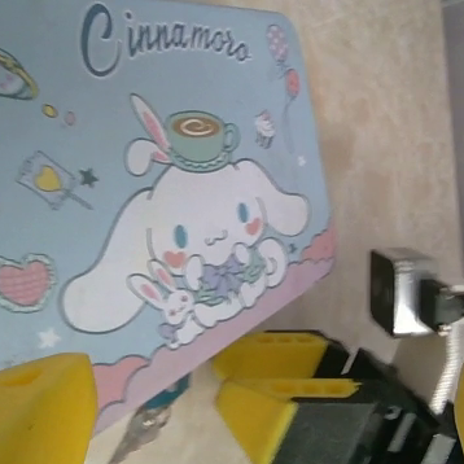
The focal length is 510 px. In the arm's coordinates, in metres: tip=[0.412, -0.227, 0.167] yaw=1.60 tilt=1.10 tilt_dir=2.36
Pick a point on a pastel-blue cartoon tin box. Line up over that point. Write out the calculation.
Pastel-blue cartoon tin box: at (95, 182)
Spot straight below the gripper: (50, 355)
Offset right in the image ≈ 0.008 m
Offset up in the image ≈ 0.050 m
Image right, in the arm's axes = (cos(yaw), sin(yaw)) = (cos(1.60), sin(1.60)) = (-0.029, 1.000)
Image up, in the arm's axes = (-sin(yaw), cos(yaw)) = (-1.000, -0.029)
Move = offset right * image right + offset up * image up = 0.008 * (-0.029, 1.000) + 0.050 * (-1.000, -0.029) = (-0.050, 0.007) m
New position = tip + move = (0.412, -0.227) + (-0.050, 0.007) = (0.362, -0.220) m
Distance to move = sqrt((-0.050)^2 + 0.007^2) = 0.050 m
Lined up before moving (within 0.02 m)? 0.050 >= 0.02, so no
